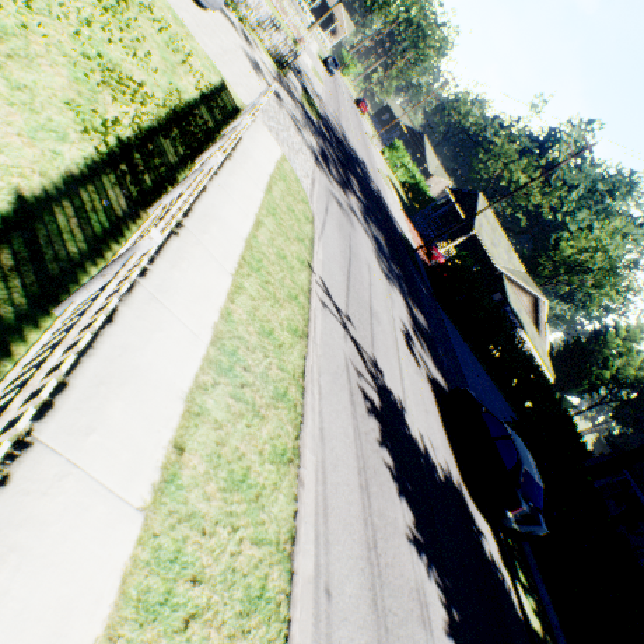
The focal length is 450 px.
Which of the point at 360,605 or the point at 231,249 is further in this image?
the point at 231,249

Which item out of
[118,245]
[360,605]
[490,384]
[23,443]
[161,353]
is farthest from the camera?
[490,384]

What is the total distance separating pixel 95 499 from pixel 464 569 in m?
8.56

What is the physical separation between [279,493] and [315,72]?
40711 mm

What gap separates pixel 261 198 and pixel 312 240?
2234 mm

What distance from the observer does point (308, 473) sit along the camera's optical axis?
6321 millimetres

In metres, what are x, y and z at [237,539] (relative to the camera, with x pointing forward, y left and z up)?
(4.42, 0.83, -2.11)

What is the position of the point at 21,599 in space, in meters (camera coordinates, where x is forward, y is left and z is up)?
(2.68, 1.82, -1.67)

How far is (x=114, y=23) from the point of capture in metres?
8.01

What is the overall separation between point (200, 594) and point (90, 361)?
2180 millimetres

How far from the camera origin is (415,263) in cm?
2834

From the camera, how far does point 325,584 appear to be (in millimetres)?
5471

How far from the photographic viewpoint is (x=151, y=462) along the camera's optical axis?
397 cm

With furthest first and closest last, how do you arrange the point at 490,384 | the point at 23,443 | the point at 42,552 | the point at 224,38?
the point at 490,384, the point at 224,38, the point at 23,443, the point at 42,552

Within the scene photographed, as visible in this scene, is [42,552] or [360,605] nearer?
[42,552]

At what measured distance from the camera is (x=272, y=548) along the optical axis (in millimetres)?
4793

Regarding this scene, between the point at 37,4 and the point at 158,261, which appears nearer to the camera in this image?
the point at 158,261

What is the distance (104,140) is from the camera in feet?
19.1

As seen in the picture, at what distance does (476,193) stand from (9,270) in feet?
150

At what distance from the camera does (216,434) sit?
4875 mm

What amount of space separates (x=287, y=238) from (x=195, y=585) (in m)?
7.51

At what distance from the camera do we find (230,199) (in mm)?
8372

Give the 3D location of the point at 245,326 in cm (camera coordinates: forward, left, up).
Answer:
(654, 113, -6)
